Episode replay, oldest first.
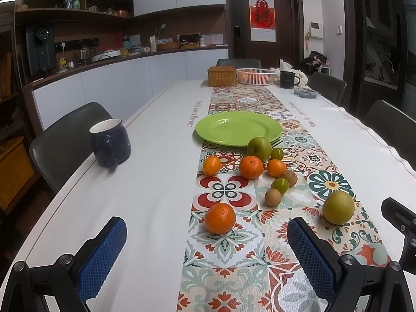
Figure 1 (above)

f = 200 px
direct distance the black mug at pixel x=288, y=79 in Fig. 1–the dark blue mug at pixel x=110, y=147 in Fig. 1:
972 mm.
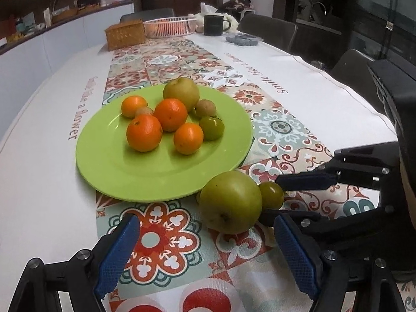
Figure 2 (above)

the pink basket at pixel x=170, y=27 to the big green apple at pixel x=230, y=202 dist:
804 mm.
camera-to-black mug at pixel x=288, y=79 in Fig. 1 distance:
939 mm.
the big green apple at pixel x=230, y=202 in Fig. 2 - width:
46 mm.
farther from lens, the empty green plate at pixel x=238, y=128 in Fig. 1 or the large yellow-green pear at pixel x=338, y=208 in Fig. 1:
The empty green plate.
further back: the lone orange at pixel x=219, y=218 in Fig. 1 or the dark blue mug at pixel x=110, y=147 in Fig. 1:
The dark blue mug.
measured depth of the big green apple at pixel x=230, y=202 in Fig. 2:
129 mm.
